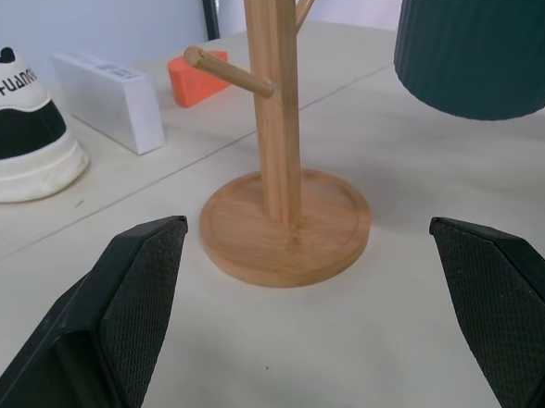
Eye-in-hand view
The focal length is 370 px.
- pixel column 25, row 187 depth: 310mm.
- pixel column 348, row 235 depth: 248mm.
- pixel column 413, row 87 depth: 165mm.
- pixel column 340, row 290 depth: 223mm.
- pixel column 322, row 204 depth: 276mm.
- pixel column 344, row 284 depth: 227mm.
